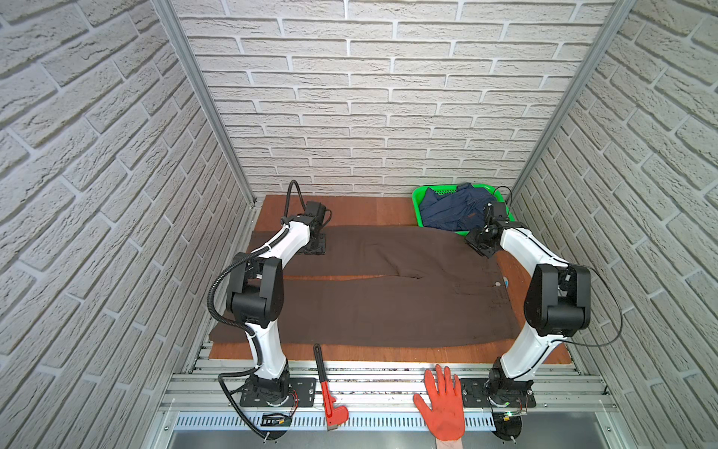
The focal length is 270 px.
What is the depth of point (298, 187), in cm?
91.4
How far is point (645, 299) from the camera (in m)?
0.66
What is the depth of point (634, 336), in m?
0.69
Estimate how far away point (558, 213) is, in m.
0.97
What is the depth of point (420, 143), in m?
1.07
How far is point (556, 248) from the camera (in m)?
0.98
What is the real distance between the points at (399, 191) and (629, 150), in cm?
76.6
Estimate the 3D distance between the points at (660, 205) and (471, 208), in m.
0.56
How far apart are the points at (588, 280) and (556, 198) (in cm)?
58.6
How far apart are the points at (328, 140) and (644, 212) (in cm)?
96.8
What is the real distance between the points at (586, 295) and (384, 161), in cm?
83.0
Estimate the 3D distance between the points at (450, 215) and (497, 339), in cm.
50.0
